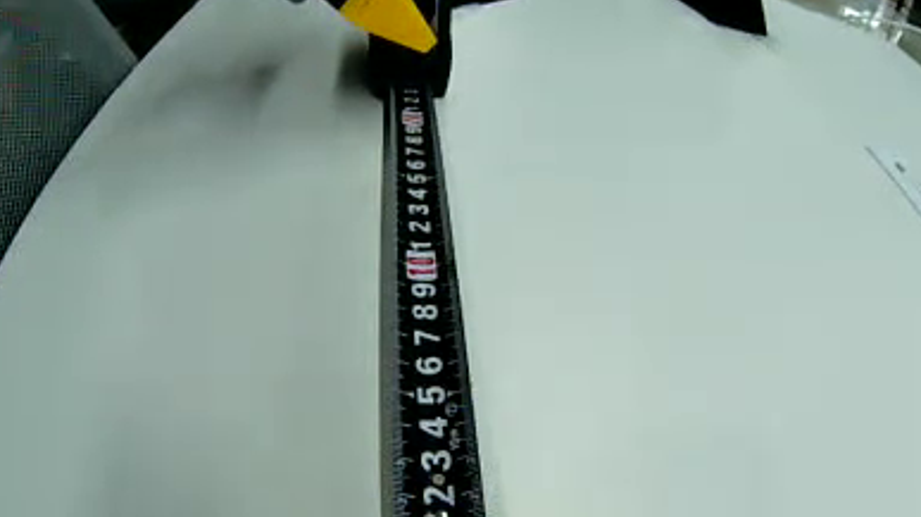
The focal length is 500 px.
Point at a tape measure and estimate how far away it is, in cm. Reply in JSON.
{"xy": [436, 468], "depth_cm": 12.3}
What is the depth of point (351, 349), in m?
0.168
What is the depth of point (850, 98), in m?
0.338
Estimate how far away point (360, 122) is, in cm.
25.4
